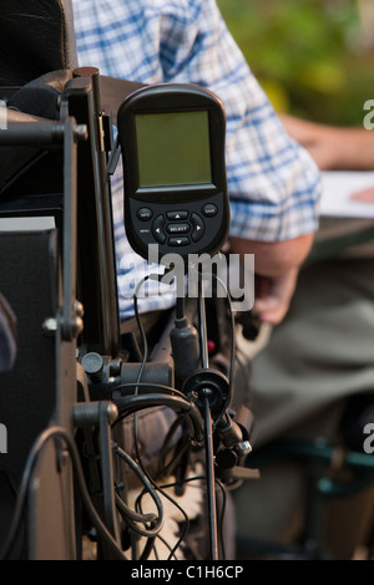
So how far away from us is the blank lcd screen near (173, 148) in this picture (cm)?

About 104.7 centimetres.

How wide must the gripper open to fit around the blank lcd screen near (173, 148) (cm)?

About 7.3 centimetres.

